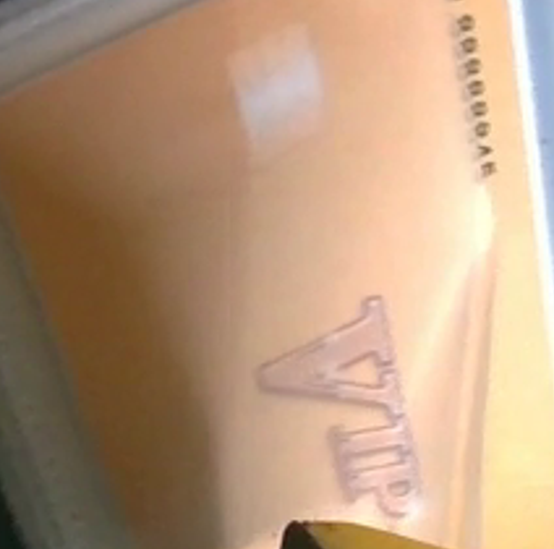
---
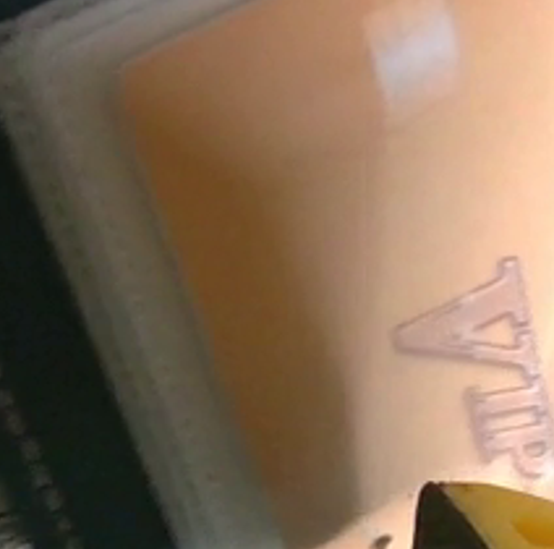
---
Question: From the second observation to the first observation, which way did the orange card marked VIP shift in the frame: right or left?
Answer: left

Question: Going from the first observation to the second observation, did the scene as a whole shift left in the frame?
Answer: no

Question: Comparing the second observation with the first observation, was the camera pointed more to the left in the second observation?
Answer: yes

